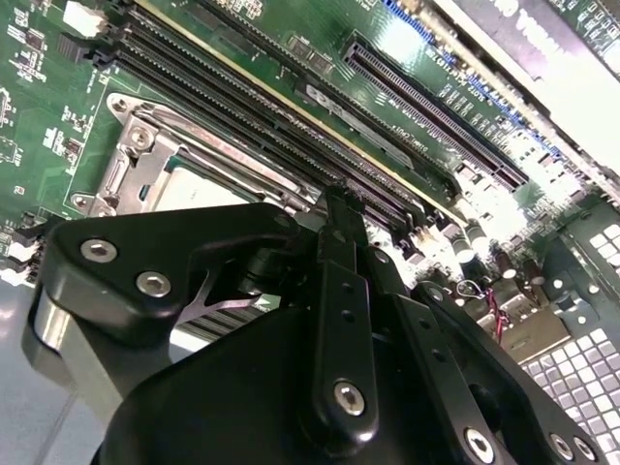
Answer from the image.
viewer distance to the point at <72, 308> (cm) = 7
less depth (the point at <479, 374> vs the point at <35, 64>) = point at <479, 374>
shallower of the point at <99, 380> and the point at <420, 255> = point at <99, 380>
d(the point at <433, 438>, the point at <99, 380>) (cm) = 6
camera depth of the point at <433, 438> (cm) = 7
